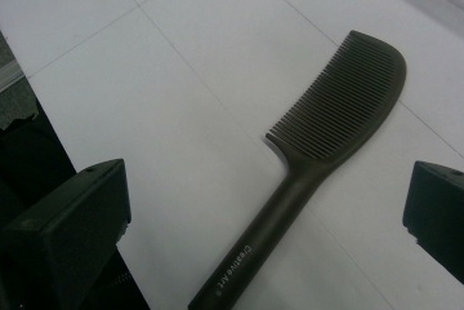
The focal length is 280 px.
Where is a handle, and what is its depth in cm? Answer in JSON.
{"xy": [219, 293], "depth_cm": 14.1}
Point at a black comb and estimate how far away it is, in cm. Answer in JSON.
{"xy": [340, 110], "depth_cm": 18.0}
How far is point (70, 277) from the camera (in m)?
0.062
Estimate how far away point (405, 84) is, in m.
0.186
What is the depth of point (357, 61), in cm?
19.1
